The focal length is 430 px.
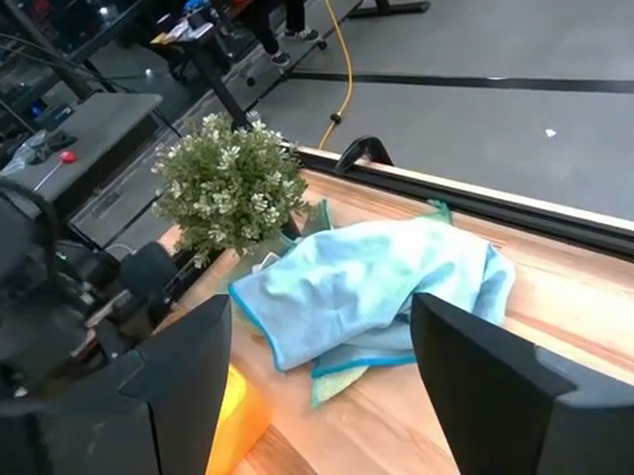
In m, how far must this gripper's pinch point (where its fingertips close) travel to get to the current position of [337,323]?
0.34

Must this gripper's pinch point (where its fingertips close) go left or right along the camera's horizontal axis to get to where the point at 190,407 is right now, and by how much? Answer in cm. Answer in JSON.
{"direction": "left", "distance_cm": 2.4}

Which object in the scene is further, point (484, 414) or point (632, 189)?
point (632, 189)

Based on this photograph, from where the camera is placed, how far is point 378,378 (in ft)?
1.42

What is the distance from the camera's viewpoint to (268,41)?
10.380ft

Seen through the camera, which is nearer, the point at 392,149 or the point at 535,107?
the point at 535,107

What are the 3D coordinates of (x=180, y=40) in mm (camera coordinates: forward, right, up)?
(2277, -749, 1080)

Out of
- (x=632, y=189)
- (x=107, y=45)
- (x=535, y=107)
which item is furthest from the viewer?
(x=107, y=45)

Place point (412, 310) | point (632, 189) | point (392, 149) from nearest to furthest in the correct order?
point (412, 310) < point (632, 189) < point (392, 149)

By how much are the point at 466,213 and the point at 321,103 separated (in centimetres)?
247.9

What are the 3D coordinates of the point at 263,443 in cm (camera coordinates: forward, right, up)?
(43.7, -5.6, -21.4)

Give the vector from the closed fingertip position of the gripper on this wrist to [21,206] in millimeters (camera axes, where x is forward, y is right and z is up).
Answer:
(146, -189, 39)

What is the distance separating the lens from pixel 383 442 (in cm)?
39.0

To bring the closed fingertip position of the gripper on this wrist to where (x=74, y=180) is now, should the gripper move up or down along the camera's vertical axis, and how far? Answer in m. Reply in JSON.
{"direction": "up", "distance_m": 0.139}

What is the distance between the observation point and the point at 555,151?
1706mm

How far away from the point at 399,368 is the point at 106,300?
280mm

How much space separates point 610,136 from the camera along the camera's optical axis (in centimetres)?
162.9

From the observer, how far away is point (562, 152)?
5.526 feet

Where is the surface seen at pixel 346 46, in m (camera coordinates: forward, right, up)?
(3.257, 0.218, 1.445)

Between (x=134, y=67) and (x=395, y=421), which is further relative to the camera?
(x=134, y=67)

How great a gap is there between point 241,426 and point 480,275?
27.7 cm

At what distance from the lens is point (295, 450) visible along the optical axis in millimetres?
418

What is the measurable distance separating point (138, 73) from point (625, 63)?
3289 millimetres

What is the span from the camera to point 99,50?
3.22 m

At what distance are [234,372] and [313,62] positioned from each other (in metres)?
3.31

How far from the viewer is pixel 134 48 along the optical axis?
133.71 inches

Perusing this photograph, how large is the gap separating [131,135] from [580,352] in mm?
893
